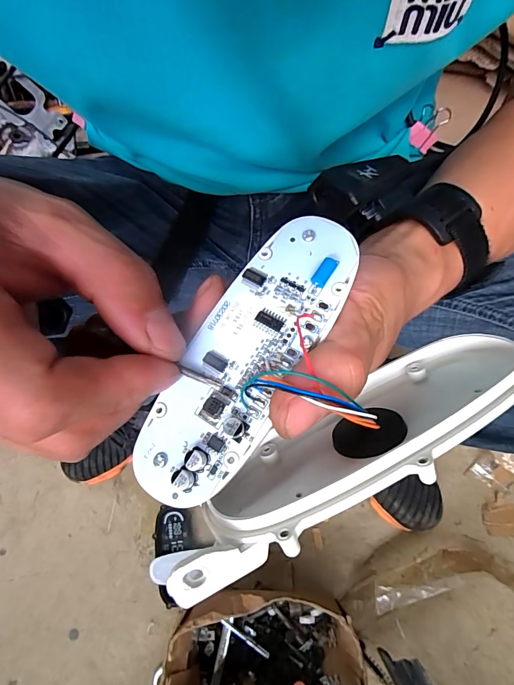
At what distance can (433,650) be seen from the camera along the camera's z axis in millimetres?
469

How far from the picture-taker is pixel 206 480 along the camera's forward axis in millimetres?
117

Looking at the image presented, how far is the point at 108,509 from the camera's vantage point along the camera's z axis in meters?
0.552

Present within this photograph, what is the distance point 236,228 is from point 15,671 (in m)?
0.637

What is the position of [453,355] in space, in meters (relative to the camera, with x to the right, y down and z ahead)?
(0.082, 0.006, 0.158)

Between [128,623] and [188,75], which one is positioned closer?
[188,75]

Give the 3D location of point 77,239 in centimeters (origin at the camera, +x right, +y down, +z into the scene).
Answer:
(-5.7, -3.2, 11.7)

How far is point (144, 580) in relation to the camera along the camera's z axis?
1.665 ft

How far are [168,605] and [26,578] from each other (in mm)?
216

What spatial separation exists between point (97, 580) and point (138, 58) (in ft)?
1.982

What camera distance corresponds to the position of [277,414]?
109 millimetres

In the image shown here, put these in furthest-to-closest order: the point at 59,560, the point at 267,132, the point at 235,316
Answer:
the point at 59,560 → the point at 267,132 → the point at 235,316

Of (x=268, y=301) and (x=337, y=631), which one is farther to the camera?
(x=337, y=631)

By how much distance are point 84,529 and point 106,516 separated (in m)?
0.037

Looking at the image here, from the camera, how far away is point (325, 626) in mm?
474

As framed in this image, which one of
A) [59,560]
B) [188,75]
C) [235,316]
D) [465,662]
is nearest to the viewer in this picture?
[235,316]

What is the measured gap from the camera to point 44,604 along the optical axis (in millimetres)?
496

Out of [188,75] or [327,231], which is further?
[188,75]

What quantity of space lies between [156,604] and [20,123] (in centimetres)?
107.7

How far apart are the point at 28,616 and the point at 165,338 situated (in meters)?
0.609

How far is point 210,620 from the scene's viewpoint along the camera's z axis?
1.374 feet

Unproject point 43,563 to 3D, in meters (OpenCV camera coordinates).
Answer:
(-0.317, 0.327, 0.520)

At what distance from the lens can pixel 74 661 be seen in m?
0.466
